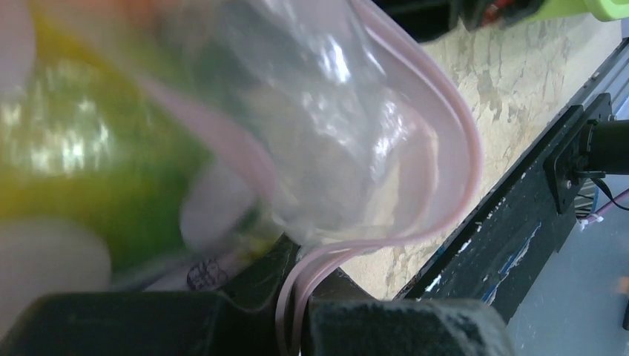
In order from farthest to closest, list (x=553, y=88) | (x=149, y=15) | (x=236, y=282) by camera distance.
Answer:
(x=553, y=88) > (x=149, y=15) > (x=236, y=282)

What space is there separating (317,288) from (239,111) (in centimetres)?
10.0

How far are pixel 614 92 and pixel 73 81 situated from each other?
2.046ft

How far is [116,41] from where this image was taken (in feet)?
0.41

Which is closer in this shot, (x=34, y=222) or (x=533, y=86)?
(x=34, y=222)

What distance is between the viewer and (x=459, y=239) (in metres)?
0.26

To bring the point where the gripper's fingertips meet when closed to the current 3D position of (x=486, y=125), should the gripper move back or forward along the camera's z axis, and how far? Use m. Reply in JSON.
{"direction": "forward", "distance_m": 0.122}

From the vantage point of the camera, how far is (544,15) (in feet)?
0.71

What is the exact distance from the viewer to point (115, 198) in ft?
0.41

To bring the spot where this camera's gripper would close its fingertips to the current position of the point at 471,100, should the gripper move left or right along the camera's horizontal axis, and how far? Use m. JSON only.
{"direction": "right", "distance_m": 0.130}

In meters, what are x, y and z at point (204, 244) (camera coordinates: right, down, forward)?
(-0.052, 0.030, 0.146)

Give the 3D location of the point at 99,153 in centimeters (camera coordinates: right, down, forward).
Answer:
(-8.4, -1.0, 12.1)

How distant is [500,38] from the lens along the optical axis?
27.4cm

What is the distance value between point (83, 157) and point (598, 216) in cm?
55.3

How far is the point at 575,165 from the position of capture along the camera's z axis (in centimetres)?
34.6

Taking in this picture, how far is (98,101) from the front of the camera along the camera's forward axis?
0.394 feet

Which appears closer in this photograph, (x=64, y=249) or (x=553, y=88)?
(x=64, y=249)

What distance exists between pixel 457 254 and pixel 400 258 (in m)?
0.06

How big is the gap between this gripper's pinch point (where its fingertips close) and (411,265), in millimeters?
111

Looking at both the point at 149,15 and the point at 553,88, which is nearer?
the point at 149,15

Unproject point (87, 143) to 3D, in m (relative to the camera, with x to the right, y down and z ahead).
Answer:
(-0.086, -0.013, 0.119)

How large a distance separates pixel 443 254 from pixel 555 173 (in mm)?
189

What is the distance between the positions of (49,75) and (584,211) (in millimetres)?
520

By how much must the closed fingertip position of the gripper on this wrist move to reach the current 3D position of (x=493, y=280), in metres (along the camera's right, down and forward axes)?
(0.163, 0.066, 0.134)

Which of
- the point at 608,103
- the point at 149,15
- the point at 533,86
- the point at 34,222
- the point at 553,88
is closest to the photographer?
the point at 34,222

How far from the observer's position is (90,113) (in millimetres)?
119

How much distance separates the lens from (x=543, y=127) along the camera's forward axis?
0.34m
